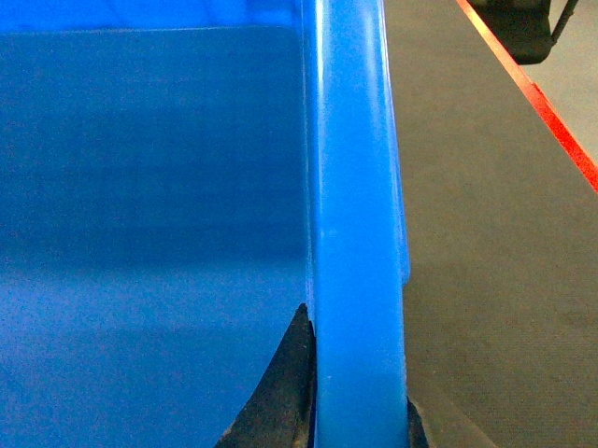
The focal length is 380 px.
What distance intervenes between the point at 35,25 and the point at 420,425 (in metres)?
0.344

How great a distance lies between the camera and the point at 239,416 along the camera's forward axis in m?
0.065

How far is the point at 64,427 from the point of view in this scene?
8.17 inches

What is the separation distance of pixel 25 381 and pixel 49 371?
1.4 centimetres

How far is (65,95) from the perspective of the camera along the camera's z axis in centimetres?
25.6

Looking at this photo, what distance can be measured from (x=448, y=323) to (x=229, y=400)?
0.780ft

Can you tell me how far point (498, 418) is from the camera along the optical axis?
0.317 metres

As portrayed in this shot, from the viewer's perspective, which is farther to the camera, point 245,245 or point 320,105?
point 245,245

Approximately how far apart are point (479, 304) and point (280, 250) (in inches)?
9.78

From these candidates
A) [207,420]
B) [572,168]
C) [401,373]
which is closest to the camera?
[401,373]

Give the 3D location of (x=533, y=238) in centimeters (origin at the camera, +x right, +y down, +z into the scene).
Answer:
(26.2, 0.8, 43.0)

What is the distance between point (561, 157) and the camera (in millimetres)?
526

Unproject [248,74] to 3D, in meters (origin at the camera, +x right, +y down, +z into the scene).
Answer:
(-0.041, -0.109, 0.257)

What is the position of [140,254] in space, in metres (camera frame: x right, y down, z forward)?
(-0.104, 0.014, 0.232)

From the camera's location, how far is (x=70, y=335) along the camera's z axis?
0.723ft

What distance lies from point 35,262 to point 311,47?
9.31 inches

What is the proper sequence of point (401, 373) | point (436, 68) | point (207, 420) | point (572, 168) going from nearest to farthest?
point (401, 373) → point (207, 420) → point (572, 168) → point (436, 68)

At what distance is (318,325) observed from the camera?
0.233 ft

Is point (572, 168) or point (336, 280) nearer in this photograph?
point (336, 280)

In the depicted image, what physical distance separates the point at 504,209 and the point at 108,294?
442 millimetres

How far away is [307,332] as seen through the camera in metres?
0.077

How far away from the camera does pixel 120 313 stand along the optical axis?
0.223 metres

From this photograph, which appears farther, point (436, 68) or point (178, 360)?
point (436, 68)
